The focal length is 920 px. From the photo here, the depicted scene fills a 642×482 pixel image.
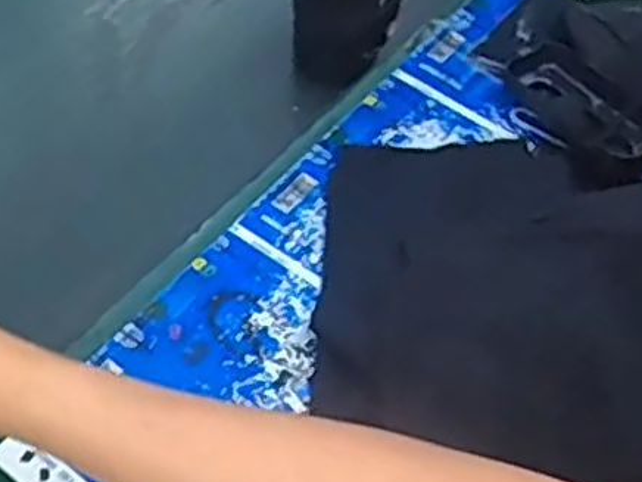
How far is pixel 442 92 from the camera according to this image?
643 mm

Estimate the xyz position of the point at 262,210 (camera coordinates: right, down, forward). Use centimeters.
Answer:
(-3.6, -1.9, 56.5)

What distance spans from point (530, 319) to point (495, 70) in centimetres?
24.3

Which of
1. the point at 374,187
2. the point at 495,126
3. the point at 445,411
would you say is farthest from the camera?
the point at 495,126

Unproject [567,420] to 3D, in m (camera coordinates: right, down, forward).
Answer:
(0.114, 0.085, 0.449)

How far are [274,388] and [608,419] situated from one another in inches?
6.45

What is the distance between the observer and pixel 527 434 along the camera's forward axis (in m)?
0.454

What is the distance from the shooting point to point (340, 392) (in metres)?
0.488

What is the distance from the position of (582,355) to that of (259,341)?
0.543 ft

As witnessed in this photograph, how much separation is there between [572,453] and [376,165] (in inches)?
8.66

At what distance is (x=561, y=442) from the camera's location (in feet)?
1.470

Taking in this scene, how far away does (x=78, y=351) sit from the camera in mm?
514

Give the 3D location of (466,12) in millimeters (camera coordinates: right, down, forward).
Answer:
(102, -164, 690)

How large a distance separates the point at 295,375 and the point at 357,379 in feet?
0.113

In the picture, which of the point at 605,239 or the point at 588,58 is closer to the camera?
the point at 605,239

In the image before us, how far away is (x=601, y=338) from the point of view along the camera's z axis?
464 mm

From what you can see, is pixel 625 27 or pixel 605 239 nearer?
pixel 605 239

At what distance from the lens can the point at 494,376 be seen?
1.520 feet

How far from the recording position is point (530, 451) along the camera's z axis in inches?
17.78

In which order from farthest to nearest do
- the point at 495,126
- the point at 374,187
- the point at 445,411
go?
the point at 495,126 → the point at 374,187 → the point at 445,411

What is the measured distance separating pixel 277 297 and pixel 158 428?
0.583 feet

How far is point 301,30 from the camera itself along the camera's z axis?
628 mm
